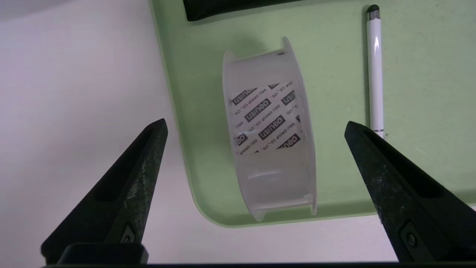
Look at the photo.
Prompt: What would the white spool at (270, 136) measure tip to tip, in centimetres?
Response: 8.3 cm

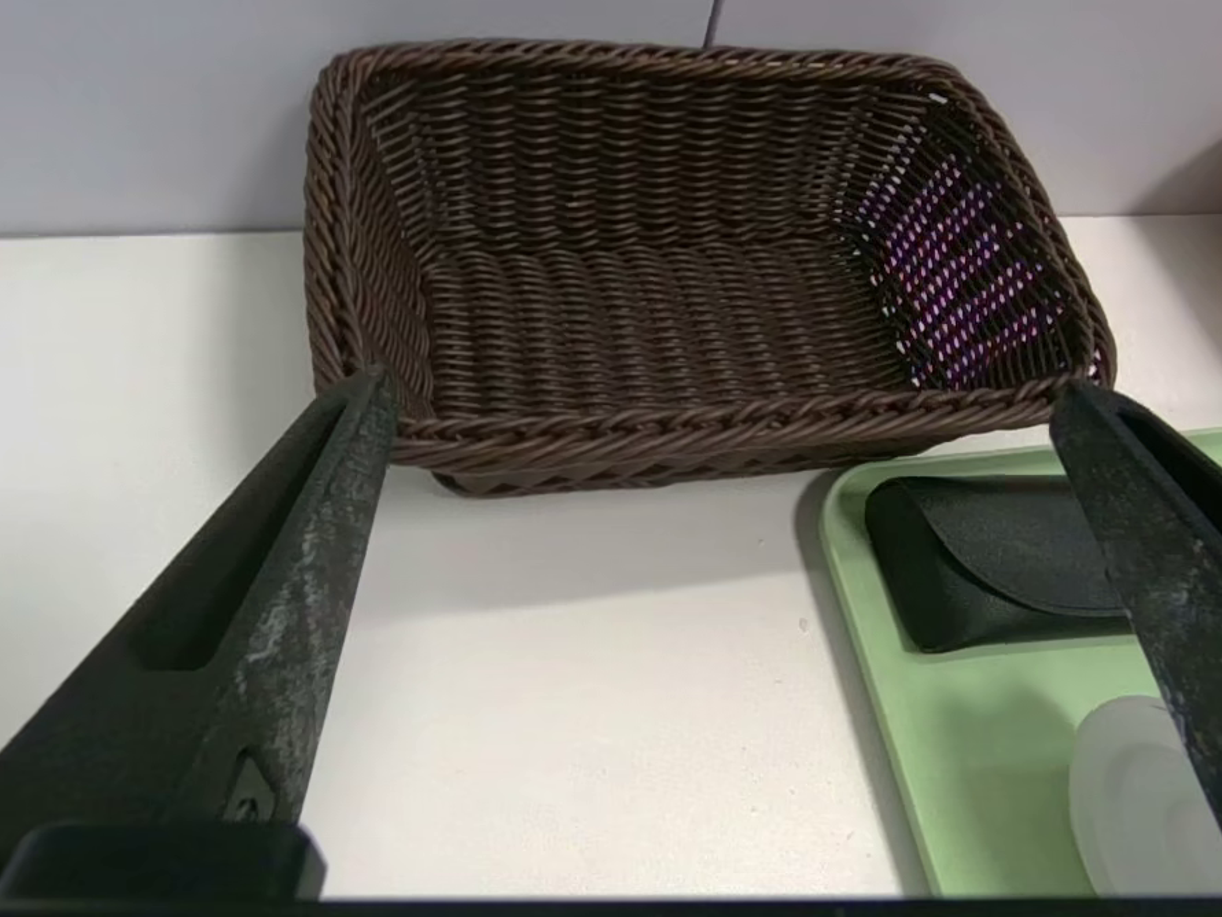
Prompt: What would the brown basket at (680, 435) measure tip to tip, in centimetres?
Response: 30.1 cm

